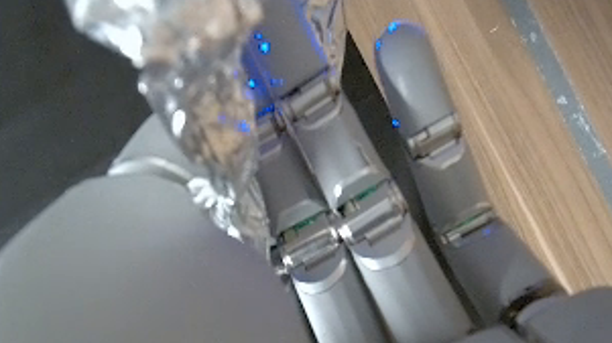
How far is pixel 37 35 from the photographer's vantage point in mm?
541

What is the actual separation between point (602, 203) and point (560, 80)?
75 millimetres

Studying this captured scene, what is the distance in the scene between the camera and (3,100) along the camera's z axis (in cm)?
52.8

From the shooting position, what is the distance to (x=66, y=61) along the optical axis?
0.536 m

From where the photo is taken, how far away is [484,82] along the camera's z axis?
0.340 metres

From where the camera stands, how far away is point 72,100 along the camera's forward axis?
1.734 ft

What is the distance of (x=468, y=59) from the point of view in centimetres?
35.0

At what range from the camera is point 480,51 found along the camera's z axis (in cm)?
33.0

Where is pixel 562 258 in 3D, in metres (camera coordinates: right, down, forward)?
(0.194, 0.062, 0.340)

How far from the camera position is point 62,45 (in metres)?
0.539

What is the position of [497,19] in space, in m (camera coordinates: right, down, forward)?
(0.119, -0.084, 0.302)

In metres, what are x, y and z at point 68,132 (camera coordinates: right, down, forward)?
(-0.269, -0.037, 0.522)

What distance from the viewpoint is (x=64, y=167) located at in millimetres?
515
